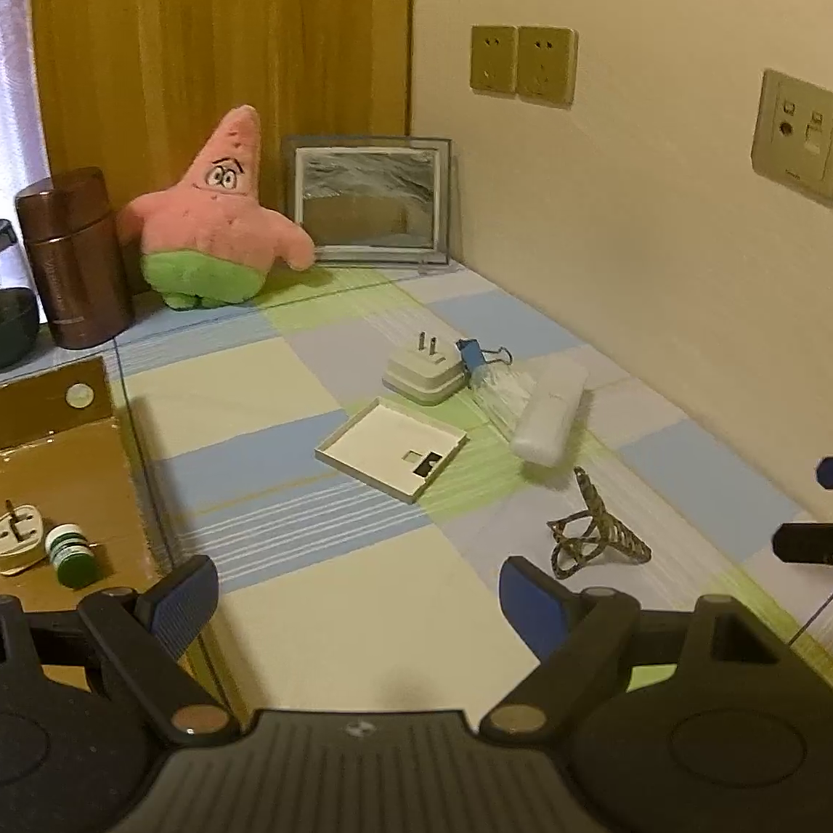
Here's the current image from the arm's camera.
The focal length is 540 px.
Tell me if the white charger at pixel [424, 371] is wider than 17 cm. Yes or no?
no
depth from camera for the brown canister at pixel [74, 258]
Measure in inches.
19.8 in
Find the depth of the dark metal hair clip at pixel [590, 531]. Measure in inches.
13.0 in
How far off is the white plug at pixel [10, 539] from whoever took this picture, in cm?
31.3 cm
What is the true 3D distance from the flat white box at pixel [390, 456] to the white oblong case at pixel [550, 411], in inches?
4.9 in
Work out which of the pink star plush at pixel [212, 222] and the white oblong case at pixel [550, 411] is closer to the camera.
the white oblong case
